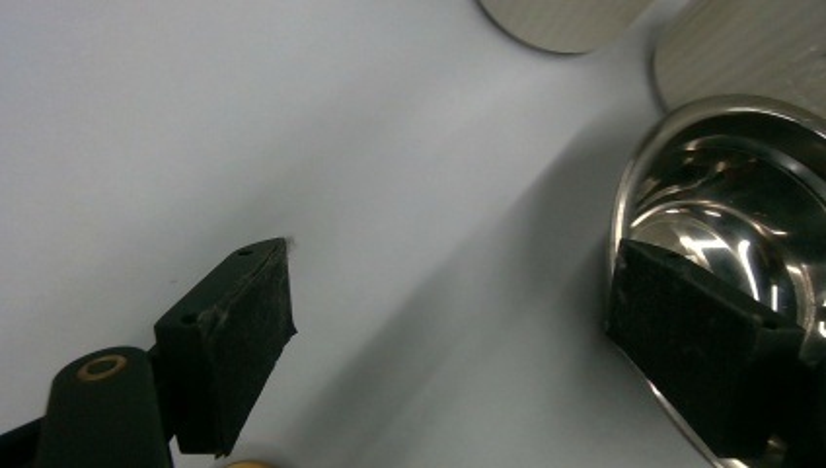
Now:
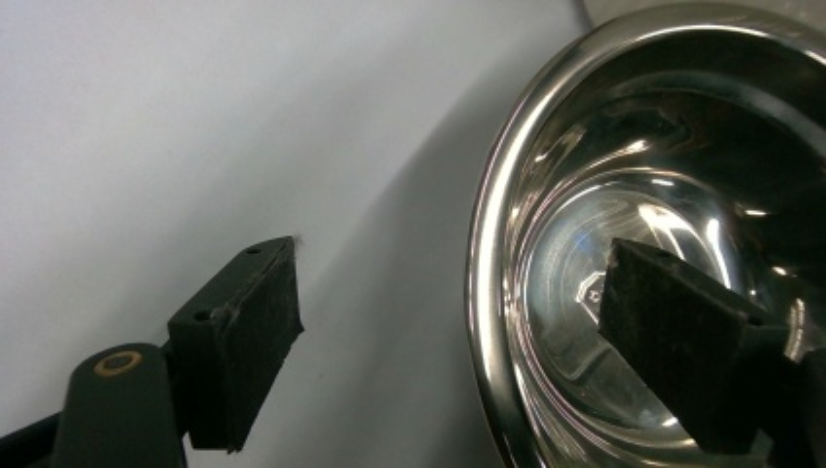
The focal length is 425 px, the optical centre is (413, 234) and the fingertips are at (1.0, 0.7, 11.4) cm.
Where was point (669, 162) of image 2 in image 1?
[716, 200]
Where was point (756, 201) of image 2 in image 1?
[779, 233]
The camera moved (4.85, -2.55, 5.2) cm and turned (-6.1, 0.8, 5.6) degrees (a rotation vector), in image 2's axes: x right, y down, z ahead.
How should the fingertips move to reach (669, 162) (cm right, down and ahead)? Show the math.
Match in image 1: (716, 200)
Lens distortion: small
Without the rotation = (716, 200) rotated by (6.1, -0.8, -5.6) degrees = (705, 125)
Parallax in y = 125 - 162 = -37 px
Pixels from centre = 125 - 234 = -109 px
Depth = (focal length * move down - pixels from centre * move ahead) / parallax = (425 * (-2.55) - (-109) * 5.2) / (-37) = (-1083.75 - (-566.8)) / (-37) = -516.95 / (-37) = 14.0 cm
Right of the camera = (x - centre x) * depth / focal length = (669 - 413) * 14.0 / 425 = 8.4 cm
Down from the camera = (y - centre y) * depth / focal length = (162 - 234) * 14.0 / 425 = -2.4 cm
Offset = (right, down, depth) - fingertips = (8.4, -2.4, 14.0) - (1.0, 0.7, 11.4) = (7.4, -3.1, 2.6) cm
Would closing now pinch that exact spot? no
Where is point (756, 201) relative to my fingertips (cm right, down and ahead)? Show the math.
Match in image 1: (779, 233)
Lens distortion: small
Without the rotation = (779, 233) rotated by (6.1, -0.8, -5.6) degrees = (768, 152)
Parallax in y = 152 - 201 = -49 px
Pixels from centre = 152 - 234 = -82 px
Depth = (focal length * move down - pixels from centre * move ahead) / parallax = (425 * (-2.55) - (-82) * 5.2) / (-49) = (-1083.75 - (-426.4)) / (-49) = -657.35 / (-49) = 13.4 cm
Right of the camera ≈ 11.0 cm
Down from the camera ≈ -1.0 cm
Offset = (right, down, depth) - fingertips = (11.0, -1.0, 13.4) - (1.0, 0.7, 11.4) = (10.0, -1.7, 2.0) cm
Would closing now pinch that exact spot? no
